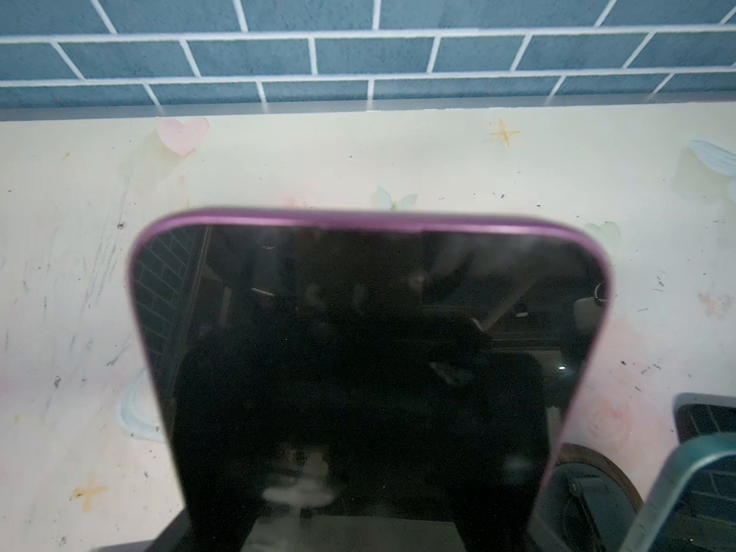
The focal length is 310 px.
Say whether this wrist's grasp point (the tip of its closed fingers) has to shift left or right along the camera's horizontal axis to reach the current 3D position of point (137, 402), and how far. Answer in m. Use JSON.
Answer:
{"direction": "left", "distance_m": 0.174}

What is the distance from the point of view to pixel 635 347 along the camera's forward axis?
0.264 m

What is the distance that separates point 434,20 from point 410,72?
1.96 inches

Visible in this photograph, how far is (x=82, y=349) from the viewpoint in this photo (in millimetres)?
239

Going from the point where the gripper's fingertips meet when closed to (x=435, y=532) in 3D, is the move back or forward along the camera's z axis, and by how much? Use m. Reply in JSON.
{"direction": "back", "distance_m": 0.032}

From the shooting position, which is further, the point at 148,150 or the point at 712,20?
the point at 712,20

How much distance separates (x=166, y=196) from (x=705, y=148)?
55.2cm

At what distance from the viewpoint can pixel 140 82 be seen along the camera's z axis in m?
0.342

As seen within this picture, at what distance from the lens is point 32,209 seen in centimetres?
28.6

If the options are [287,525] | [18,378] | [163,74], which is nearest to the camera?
[287,525]

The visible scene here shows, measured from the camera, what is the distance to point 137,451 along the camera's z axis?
21.3 cm

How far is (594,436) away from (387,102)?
365 mm

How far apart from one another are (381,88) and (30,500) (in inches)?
18.39

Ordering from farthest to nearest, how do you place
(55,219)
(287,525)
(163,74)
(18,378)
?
(163,74), (55,219), (18,378), (287,525)

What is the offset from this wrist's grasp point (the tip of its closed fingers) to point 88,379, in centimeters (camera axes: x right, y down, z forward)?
(-21.9, 1.9, 14.1)

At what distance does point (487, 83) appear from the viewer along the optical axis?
37.9 centimetres

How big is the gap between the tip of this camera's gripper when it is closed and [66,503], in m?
0.253

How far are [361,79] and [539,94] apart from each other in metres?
0.213

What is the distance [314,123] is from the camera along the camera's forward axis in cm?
34.3

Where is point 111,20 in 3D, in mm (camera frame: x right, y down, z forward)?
(-237, -220, 292)

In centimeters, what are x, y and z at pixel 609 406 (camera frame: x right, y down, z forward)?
(18.7, 9.6, 24.4)

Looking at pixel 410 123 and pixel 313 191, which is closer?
pixel 313 191

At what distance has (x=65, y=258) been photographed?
26.9 cm

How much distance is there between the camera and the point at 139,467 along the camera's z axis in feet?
0.684

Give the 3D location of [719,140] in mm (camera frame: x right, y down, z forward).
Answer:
(367, -130, 360)

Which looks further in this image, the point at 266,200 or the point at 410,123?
the point at 410,123

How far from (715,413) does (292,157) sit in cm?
41.0
